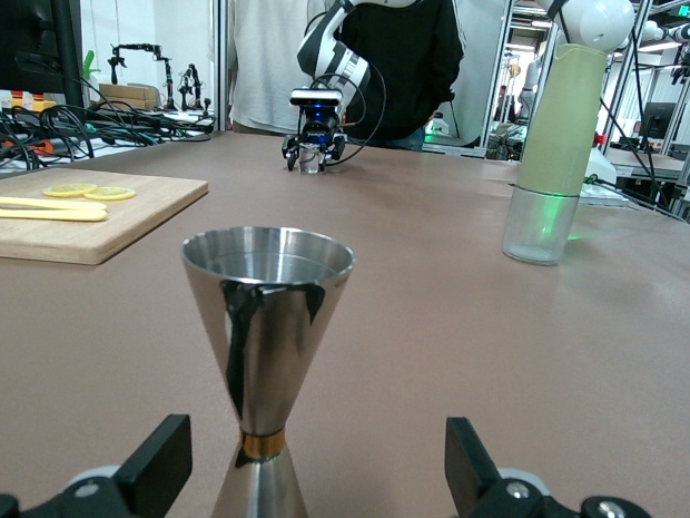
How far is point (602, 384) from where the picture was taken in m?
0.28

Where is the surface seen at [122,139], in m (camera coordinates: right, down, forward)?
(-0.598, -0.321, 1.160)

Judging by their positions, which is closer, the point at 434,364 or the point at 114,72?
the point at 434,364

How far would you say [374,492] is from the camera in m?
0.18

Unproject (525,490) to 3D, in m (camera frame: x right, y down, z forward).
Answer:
(0.043, 0.055, 0.101)

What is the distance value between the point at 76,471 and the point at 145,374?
6.9 centimetres

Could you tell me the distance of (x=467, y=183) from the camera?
3.417 feet

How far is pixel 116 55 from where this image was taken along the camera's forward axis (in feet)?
8.59

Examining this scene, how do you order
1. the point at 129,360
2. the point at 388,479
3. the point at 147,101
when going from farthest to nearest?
the point at 147,101 > the point at 129,360 > the point at 388,479

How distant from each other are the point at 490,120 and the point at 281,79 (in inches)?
45.43

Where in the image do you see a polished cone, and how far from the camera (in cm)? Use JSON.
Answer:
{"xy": [267, 323], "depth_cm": 10.5}

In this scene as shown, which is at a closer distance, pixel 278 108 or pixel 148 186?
pixel 148 186

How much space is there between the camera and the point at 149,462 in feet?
0.39

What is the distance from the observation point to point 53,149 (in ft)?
2.85

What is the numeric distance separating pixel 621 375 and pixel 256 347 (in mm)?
283

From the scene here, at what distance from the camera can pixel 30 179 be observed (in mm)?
576

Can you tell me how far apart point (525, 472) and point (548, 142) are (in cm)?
38.5

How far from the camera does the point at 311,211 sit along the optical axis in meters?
0.64
